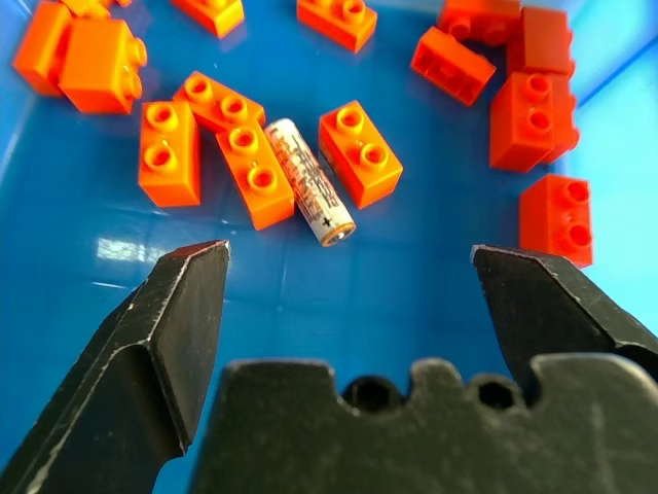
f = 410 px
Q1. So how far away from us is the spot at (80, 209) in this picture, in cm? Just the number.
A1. 14

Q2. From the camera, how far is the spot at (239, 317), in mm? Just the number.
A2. 132

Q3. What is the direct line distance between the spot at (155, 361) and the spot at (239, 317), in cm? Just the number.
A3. 7

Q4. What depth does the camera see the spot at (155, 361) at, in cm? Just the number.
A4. 6

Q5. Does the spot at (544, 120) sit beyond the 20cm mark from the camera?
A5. No

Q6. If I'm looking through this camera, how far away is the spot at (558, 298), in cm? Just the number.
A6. 7

